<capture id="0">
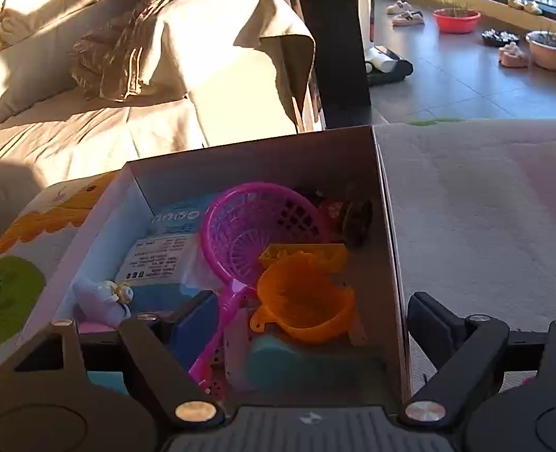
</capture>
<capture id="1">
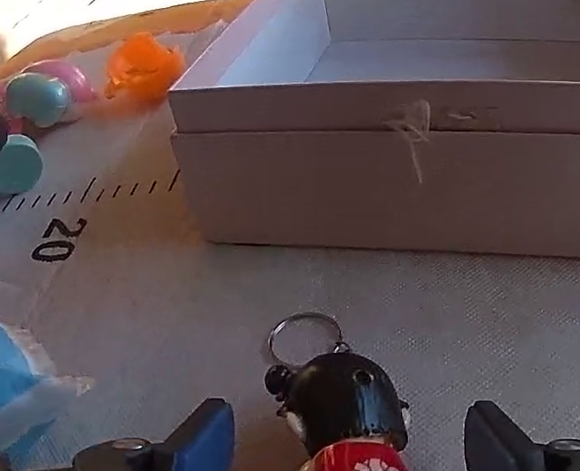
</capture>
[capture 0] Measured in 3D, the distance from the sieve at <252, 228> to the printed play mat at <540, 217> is 0.197 m.
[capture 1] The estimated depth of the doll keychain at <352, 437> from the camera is 0.133 m.
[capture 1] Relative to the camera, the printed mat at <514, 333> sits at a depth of 0.199 m.
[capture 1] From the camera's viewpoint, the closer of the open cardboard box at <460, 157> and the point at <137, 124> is the open cardboard box at <460, 157>.
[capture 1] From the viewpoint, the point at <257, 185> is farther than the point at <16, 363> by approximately 0.055 m.
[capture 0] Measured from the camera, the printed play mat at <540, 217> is 0.225 m away.
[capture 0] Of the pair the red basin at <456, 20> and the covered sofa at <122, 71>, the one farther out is the red basin.
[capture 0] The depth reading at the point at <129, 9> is 1.161 m.
